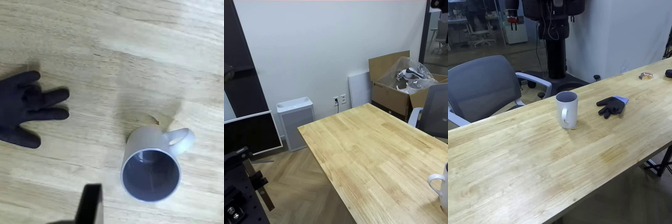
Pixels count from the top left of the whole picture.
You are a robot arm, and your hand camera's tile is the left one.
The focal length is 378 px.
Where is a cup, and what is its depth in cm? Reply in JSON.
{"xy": [150, 169], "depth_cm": 62.0}
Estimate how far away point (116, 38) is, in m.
0.580
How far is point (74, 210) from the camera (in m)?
0.688
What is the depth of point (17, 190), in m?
0.673
